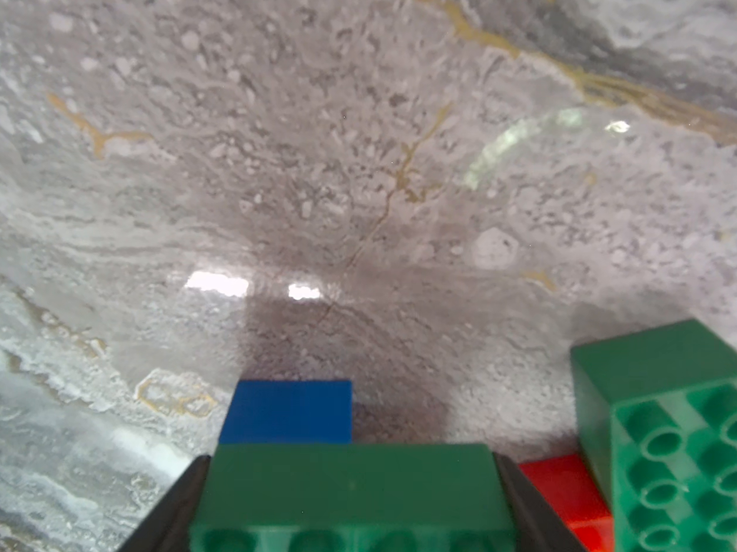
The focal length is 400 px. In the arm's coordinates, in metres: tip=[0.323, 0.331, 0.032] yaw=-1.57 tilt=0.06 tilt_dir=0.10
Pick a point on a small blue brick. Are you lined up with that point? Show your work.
Small blue brick: at (287, 411)
Spot straight below the gripper: (350, 479)
Error right in the picture ≈ -0.016 m
Error up in the picture ≈ 0.009 m
Picture right, in the arm's axes = (cos(yaw), sin(yaw)) = (cos(-1.57), sin(-1.57)) = (0.001, -1.000)
Picture up, in the arm's axes = (-sin(yaw), cos(yaw)) = (1.000, 0.001)
Move = error right · picture right + error up · picture up = -0.016 · (0.001, -1.000) + 0.009 · (1.000, 0.001) = (0.009, 0.016) m
Goal = tip + move = (0.323, 0.331) + (0.009, 0.016) = (0.332, 0.347) m
Distance to move = √(0.009² + 0.016²) = 0.018 m
Lined up (within 0.02 m)? 0.018 < 0.02, so yes
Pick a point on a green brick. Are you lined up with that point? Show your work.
Green brick: at (350, 494)
Spot straight below the gripper: (350, 479)
Error right in the picture ≈ 0.000 m
Error up in the picture ≈ 0.010 m, after correcting for the viewing angle (in raw pixels, the point is below the landing spot)
Picture right, in the arm's axes = (cos(yaw), sin(yaw)) = (cos(-1.57), sin(-1.57)) = (0.001, -1.000)
Picture up, in the arm's axes = (-sin(yaw), cos(yaw)) = (1.000, 0.001)
Move = error right · picture right + error up · picture up = 0.000 · (0.001, -1.000) + 0.010 · (1.000, 0.001) = (0.010, 0.000) m
Goal = tip + move = (0.323, 0.331) + (0.010, 0.000) = (0.333, 0.331) m
Distance to move = √(0.010² + 0.000²) = 0.010 m
Lined up (within 0.02 m)? 0.010 < 0.02, so yes
